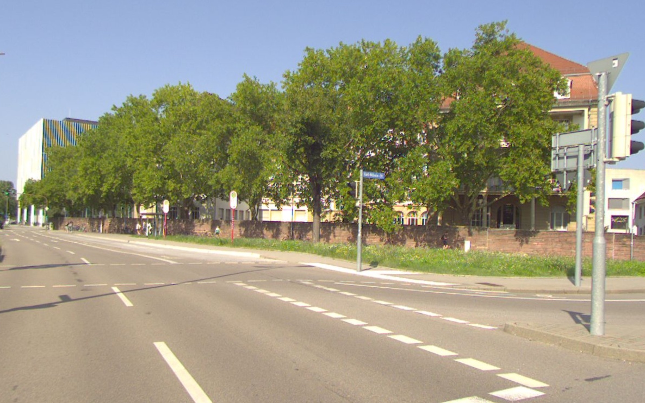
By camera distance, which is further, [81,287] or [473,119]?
[473,119]

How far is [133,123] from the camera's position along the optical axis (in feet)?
225

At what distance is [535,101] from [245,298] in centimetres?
3848

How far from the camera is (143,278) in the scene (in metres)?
13.5

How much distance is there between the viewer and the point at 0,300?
923cm

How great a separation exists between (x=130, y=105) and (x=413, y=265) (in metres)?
58.8

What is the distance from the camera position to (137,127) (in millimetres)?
63681

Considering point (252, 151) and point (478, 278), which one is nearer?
point (478, 278)

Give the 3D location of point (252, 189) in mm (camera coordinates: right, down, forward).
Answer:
(-6837, -1144, 52062)

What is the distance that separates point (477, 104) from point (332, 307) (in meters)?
35.7

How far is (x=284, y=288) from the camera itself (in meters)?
12.5

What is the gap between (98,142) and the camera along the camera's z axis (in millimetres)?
65476

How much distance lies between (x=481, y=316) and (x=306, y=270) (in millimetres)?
8780

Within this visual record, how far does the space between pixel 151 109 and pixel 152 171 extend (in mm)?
11669

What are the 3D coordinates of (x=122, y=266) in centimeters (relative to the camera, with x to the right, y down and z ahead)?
(-650, 202, 1685)

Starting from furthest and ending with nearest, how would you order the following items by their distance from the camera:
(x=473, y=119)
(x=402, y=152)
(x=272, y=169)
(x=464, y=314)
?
(x=402, y=152) > (x=272, y=169) > (x=473, y=119) > (x=464, y=314)

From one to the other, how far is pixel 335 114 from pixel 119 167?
121 feet

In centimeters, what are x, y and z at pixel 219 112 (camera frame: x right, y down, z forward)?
(-1057, -885, 5495)

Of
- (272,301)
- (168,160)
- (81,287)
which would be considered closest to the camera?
(272,301)

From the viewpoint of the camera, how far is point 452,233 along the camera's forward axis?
48860mm

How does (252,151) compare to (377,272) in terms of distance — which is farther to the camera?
(252,151)

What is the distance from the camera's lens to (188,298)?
10.2 m

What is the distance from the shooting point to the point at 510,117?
43967mm
